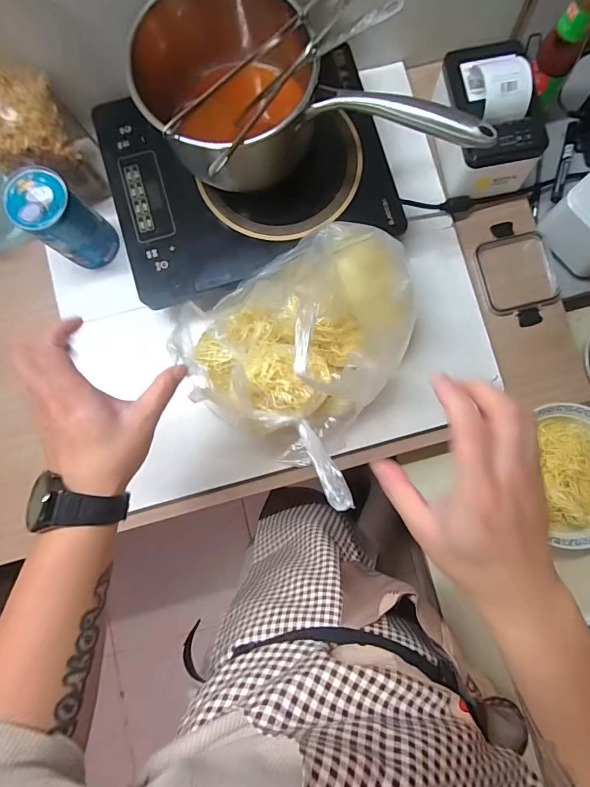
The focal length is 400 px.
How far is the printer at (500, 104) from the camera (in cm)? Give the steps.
Edges: (489, 44), (489, 197)
Physical size ≈ 20.1 cm
Apparent size = 197 - 44 = 153 px
Depth = focal length · physical size / apparent size = 400 · 20.1 / 153 = 52.5 cm
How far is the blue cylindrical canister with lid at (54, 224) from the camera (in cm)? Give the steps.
Edges: (9, 176), (106, 266)
Physical size ≈ 16.4 cm
Apparent size = √((106 - 9)² + (266 - 176)²) = 132 px
Depth = focal length · physical size / apparent size = 400 · 16.4 / 132 = 49.7 cm
